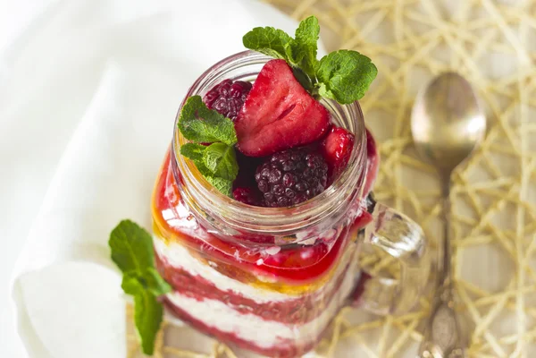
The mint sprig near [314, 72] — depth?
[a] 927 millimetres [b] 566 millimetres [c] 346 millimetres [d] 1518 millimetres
c

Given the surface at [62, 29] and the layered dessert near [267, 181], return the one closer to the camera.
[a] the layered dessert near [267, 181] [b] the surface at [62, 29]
a

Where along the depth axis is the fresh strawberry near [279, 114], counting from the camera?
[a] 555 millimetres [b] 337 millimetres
b

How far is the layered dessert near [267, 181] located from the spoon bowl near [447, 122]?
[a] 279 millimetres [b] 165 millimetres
b

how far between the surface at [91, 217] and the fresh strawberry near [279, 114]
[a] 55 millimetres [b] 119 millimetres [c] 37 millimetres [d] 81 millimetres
b

